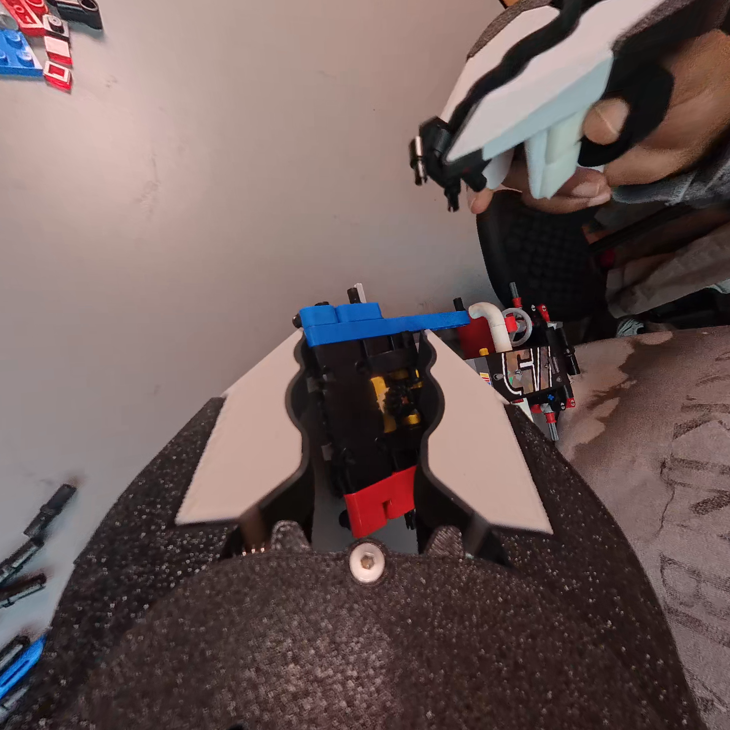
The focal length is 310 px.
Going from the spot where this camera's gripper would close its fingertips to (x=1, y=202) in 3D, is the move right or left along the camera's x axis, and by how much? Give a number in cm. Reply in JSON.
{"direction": "left", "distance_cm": 13.8}

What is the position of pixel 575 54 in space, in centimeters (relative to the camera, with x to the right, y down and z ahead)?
(7.6, -11.3, 11.1)

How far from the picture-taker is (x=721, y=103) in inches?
6.03

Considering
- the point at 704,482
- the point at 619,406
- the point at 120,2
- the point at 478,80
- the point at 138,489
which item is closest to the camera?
the point at 138,489

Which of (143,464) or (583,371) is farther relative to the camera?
(583,371)

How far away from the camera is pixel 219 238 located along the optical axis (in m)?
0.156

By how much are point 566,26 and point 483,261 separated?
14.5cm

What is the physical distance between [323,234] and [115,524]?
0.173 metres

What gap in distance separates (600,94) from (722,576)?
0.829 feet

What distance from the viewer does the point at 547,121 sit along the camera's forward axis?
0.387ft

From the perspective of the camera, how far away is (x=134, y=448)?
0.400ft

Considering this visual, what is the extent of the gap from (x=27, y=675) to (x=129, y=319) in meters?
0.120

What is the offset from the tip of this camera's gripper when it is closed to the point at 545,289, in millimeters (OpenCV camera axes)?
(163, -54, 124)

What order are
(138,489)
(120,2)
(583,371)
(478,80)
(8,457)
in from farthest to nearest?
1. (583,371)
2. (120,2)
3. (478,80)
4. (8,457)
5. (138,489)

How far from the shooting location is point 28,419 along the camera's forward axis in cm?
10.8

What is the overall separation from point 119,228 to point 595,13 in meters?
0.213

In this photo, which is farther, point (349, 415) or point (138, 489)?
point (349, 415)

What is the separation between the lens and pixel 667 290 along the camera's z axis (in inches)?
47.69

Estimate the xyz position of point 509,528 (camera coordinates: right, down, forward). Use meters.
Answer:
(0.029, 0.033, 0.061)

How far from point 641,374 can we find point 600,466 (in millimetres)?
93

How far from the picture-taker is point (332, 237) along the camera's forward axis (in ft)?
0.634

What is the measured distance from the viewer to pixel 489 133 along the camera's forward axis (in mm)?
117

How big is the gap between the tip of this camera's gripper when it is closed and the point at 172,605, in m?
0.121

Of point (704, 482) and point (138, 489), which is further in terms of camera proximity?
point (704, 482)

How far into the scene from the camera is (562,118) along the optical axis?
0.390 feet

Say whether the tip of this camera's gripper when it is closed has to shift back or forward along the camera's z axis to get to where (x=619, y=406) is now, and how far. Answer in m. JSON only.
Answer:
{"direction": "forward", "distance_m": 0.108}

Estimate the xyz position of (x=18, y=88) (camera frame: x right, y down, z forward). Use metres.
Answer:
(-0.142, -0.113, 0.125)
